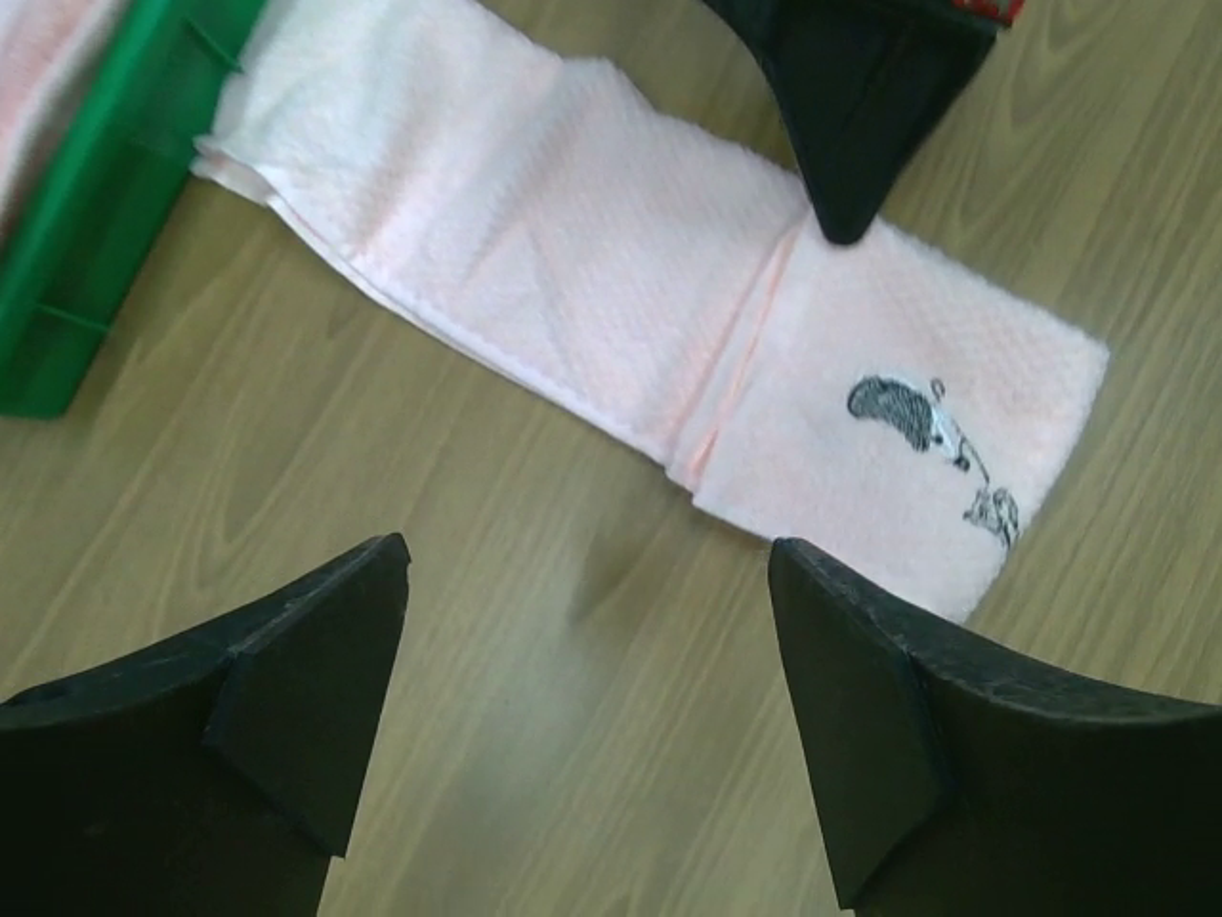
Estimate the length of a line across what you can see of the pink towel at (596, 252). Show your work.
Actual span ≈ 36.8 cm
Edges: (246, 54), (1040, 505)
Span in pixels = √((1040 - 246)² + (505 - 54)²) = 913 px
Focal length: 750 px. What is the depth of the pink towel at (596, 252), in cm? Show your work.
Depth = focal length · actual span / span in pixels = 750 · 36.8 / 913 = 30.2 cm
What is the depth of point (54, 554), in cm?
31.9
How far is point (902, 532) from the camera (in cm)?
27.6
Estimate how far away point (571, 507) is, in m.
0.298
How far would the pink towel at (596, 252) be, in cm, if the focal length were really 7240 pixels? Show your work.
Depth = focal length · actual span / span in pixels = 7240 · 36.8 / 913 = 291.8 cm
